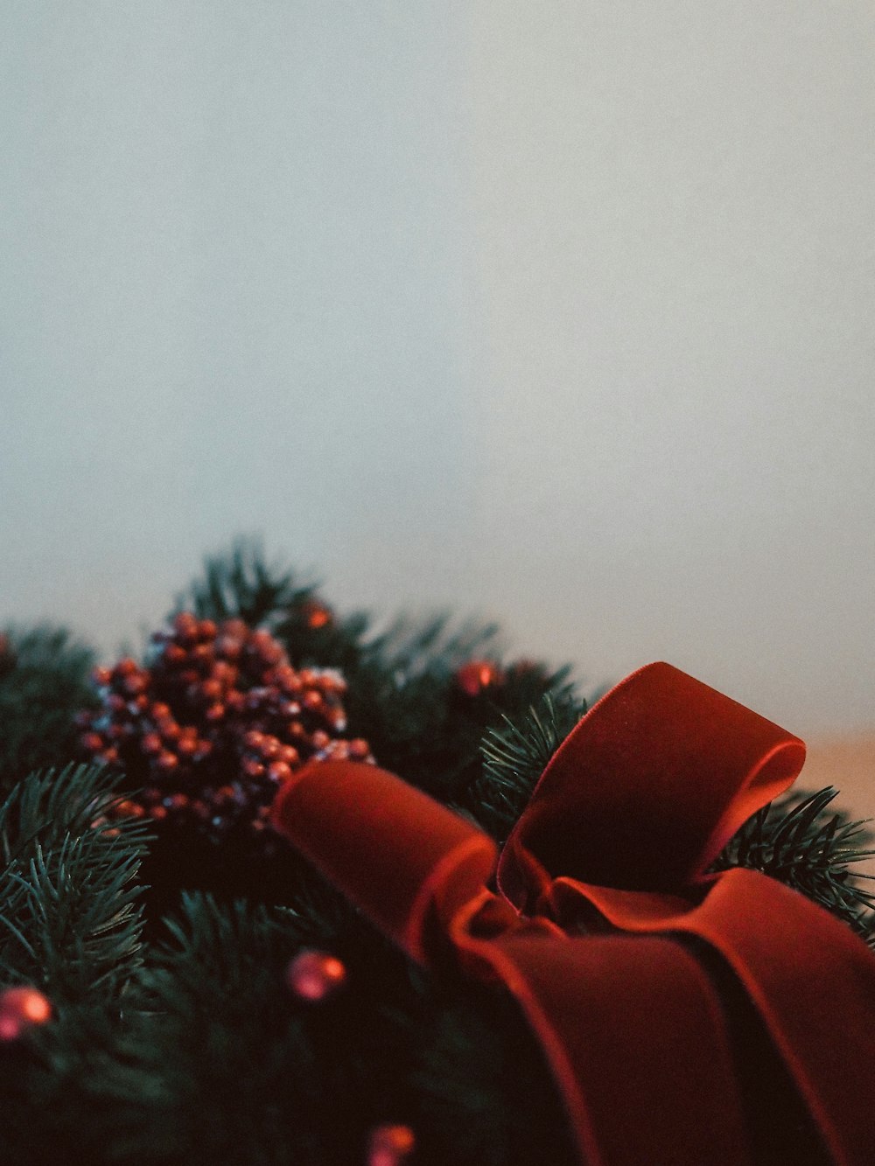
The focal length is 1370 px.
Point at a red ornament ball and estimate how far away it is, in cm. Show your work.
Location: (216, 725)
Edge pixels: (80, 728), (366, 742)
Span in the image = sqrt((366 - 80)^2 + (742 - 728)^2) = 286 px
Actual span: about 9.0 cm
Depth = focal length * actual span / span in the image = 1370 * 9.0 / 286 = 43.1 cm
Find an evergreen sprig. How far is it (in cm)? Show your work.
Location: (518, 762)
Edge pixels: (478, 822), (567, 689)
Span in the image = sqrt((567 - 478)^2 + (822 - 689)^2) = 160 px
Actual span: about 4.2 cm
Depth = focal length * actual span / span in the image = 1370 * 4.2 / 160 = 36.0 cm
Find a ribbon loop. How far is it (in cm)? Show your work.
Location: (647, 787)
Edge pixels: (499, 874), (772, 722)
Span in the image = sqrt((772 - 499)^2 + (874 - 722)^2) = 312 px
Actual span: about 7.2 cm
Depth = focal length * actual span / span in the image = 1370 * 7.2 / 312 = 31.6 cm
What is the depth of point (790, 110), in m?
0.57
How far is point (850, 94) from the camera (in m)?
0.57
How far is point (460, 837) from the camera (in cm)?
27.6
